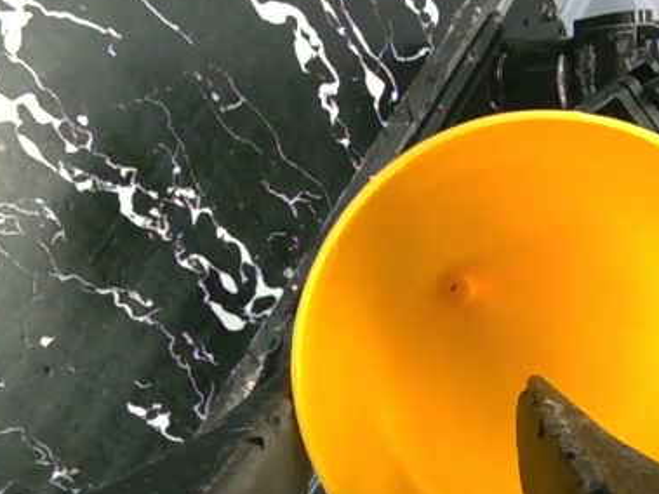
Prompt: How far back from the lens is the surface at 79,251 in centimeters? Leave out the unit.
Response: 35.1

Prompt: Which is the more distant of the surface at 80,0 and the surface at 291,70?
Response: surface at 291,70

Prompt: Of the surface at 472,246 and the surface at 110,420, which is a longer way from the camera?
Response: surface at 110,420

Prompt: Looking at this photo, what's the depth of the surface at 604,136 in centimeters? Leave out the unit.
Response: 12.5

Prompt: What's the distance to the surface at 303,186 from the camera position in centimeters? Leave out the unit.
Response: 44.6

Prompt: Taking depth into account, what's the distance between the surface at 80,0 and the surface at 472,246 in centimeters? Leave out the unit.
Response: 25.4

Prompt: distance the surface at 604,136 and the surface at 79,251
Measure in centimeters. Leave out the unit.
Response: 27.6

